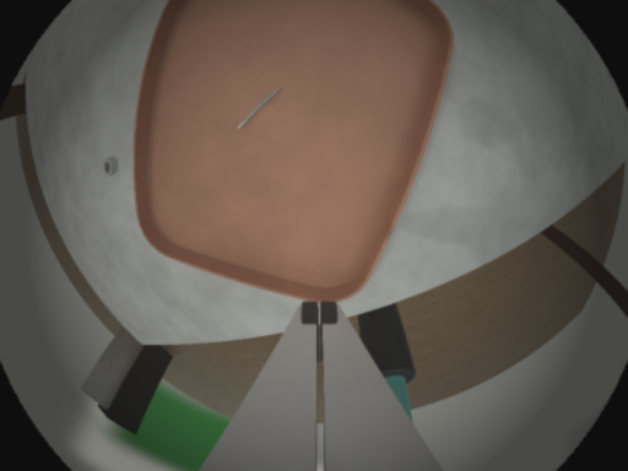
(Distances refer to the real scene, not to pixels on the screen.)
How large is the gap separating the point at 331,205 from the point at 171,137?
154mm

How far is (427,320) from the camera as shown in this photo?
4.467 ft

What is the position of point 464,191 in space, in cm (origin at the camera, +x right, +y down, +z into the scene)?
(13.2, -3.8, 14.9)

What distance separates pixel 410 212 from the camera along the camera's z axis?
0.535ft

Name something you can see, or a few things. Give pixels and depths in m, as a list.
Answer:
- tray (301, 150): 0.144 m
- nut (113, 166): 0.148 m

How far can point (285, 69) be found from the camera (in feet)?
0.380

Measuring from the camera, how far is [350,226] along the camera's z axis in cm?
17.0

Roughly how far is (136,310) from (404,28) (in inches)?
20.93

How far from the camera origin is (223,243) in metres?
0.186

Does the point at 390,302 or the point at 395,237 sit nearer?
the point at 395,237

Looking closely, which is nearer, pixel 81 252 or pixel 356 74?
pixel 356 74

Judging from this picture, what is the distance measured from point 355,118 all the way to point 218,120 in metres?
0.103

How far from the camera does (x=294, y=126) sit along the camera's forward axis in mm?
136

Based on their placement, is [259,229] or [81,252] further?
[81,252]

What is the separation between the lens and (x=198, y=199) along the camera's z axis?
16.7cm

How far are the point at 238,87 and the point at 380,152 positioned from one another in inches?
4.63

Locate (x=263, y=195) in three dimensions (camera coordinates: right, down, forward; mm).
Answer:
(-41, -32, 162)

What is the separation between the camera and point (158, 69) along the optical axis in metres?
0.108
